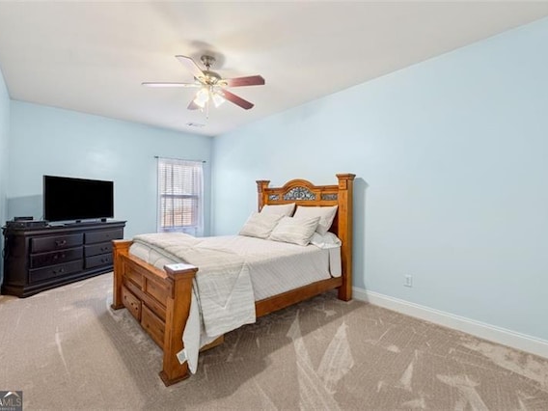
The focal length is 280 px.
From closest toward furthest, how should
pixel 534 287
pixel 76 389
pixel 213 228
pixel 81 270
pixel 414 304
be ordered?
pixel 76 389, pixel 534 287, pixel 414 304, pixel 81 270, pixel 213 228

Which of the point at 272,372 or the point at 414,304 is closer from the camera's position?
the point at 272,372

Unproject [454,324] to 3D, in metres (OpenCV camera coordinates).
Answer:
(1.70, 1.12, 2.62)

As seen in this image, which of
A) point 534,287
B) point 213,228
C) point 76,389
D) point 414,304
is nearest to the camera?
point 76,389

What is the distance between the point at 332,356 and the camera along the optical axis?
2.13 meters

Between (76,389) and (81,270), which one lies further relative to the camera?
(81,270)

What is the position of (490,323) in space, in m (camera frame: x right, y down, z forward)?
(1.88, 1.03, 2.44)

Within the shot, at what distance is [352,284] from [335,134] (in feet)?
6.34

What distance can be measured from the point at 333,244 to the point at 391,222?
69 centimetres

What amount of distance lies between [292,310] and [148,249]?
5.35ft

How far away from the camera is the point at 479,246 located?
251 cm

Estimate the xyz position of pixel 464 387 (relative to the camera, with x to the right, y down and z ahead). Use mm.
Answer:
(1229, 1173, 1804)

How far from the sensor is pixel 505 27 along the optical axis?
91.7 inches

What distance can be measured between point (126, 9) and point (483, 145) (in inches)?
124

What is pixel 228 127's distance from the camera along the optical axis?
5.43 meters

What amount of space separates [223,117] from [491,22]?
3.62 metres

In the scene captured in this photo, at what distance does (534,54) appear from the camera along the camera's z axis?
7.40 feet

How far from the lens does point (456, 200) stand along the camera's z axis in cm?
264

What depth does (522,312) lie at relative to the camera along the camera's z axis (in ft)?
7.52

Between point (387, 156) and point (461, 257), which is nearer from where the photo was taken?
point (461, 257)

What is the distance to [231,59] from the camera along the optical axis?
9.16ft

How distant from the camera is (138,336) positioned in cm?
235

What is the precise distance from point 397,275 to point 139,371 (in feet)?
8.47
